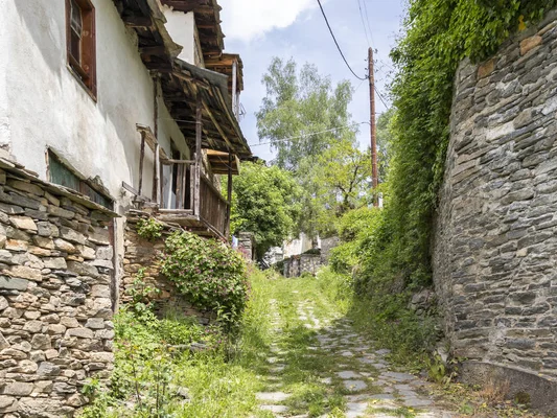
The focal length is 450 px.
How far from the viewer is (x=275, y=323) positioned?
36.4 ft

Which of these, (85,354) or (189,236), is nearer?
(85,354)

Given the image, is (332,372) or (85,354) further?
(332,372)

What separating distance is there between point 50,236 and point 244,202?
1992 cm

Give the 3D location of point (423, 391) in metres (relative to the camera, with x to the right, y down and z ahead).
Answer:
(1.84, 2.31, 5.68)

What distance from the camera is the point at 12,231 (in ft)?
11.8

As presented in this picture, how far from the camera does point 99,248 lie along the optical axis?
4.57 m

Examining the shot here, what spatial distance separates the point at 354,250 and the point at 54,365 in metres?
13.0

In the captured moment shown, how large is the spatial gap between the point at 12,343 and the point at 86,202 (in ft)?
4.66

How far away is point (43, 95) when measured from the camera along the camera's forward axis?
4829 mm

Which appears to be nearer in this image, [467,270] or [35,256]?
[35,256]

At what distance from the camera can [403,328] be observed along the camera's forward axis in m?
7.98

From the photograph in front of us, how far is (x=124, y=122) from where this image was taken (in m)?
7.43

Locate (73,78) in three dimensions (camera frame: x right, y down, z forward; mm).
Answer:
(-2543, -1615, 5575)

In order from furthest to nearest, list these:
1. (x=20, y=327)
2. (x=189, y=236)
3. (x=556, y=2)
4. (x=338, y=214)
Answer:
(x=338, y=214)
(x=189, y=236)
(x=556, y=2)
(x=20, y=327)

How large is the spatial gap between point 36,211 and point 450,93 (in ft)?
18.8

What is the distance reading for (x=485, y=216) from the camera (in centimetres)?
552

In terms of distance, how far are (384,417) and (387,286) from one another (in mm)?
5962

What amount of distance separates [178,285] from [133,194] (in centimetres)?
179

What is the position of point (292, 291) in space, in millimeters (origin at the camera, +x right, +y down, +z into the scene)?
(508, 3071, 16779)

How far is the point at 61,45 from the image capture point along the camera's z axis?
5.32 meters

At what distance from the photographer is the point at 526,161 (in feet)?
16.4

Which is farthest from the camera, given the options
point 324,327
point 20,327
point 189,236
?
point 324,327
